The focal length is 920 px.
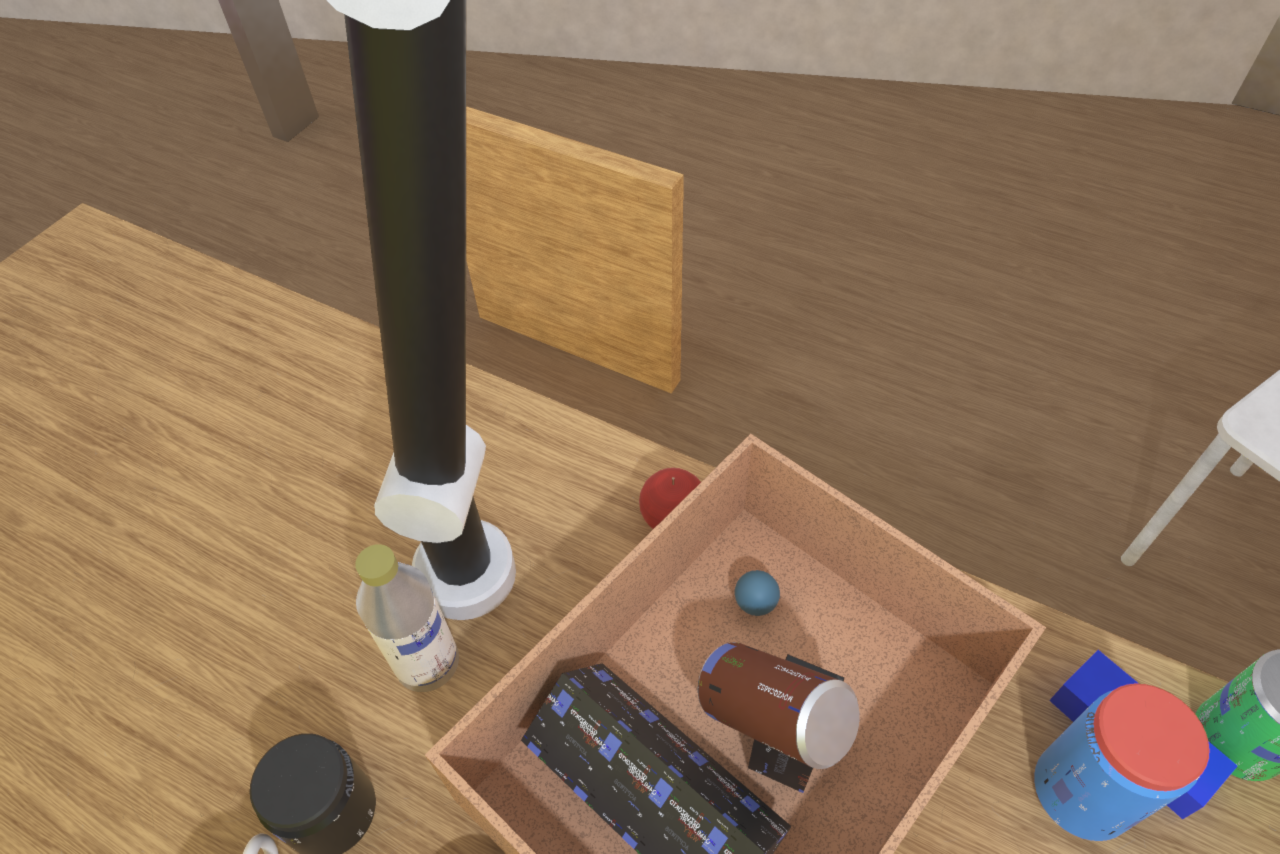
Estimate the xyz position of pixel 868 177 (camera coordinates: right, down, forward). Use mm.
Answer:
(672, -734, 2696)

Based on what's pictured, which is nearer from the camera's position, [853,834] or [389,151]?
[389,151]

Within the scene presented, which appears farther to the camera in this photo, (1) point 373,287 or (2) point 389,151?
(1) point 373,287

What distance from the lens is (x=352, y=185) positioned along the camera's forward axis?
8.970ft

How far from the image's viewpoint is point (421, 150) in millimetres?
475

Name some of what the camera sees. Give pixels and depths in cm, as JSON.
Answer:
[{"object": "bottle", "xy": [405, 620], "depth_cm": 73.9}, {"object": "jar", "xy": [1121, 762], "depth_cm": 64.9}]

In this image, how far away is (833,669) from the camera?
845mm

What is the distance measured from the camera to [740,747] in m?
0.80

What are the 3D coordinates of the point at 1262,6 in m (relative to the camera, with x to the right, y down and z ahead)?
(1.786, -1.206, 2.628)

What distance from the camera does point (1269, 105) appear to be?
2.82 m

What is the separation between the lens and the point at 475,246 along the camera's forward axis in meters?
2.17

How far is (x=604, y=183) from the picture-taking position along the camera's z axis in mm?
1805

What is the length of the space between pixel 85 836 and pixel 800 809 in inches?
23.81

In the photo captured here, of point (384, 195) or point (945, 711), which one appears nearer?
point (384, 195)

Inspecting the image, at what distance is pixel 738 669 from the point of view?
727 mm

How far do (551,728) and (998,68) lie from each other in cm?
283.3

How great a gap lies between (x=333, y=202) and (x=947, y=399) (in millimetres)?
1808

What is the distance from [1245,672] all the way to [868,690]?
0.30 meters
